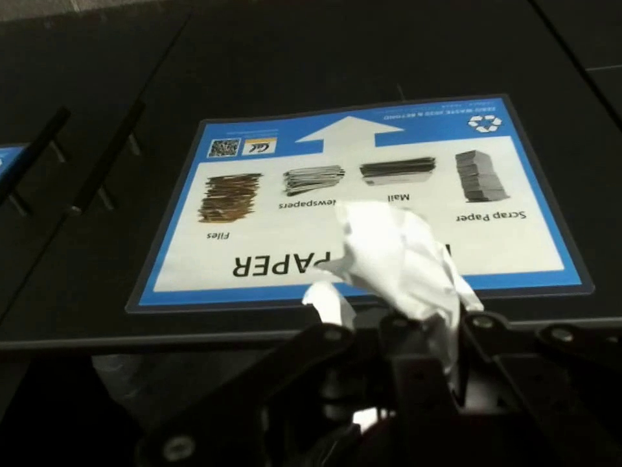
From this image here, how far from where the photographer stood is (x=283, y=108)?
0.474 m

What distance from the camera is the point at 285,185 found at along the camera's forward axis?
0.386 metres

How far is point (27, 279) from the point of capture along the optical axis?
14.05 inches

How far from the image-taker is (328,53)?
1.809 feet

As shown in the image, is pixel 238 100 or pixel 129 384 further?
pixel 238 100

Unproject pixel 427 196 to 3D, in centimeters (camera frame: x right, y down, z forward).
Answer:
(8.7, -2.8, 35.1)

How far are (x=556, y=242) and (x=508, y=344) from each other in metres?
0.218

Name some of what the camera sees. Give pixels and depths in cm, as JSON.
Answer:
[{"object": "crumpled paper scrap", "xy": [403, 259], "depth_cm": 15.0}]

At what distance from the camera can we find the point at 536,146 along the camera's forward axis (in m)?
0.372

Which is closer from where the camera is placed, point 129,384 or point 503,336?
point 503,336

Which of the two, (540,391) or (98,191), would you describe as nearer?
(540,391)

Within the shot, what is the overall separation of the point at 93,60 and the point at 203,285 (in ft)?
1.513

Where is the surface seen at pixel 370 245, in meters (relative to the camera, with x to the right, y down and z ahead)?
(0.019, 0.004, 0.153)

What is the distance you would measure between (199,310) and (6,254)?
0.590 feet

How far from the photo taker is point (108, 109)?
0.529 metres

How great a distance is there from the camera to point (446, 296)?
14.2 cm

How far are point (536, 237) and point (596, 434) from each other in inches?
10.04

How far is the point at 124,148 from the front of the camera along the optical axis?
0.461m
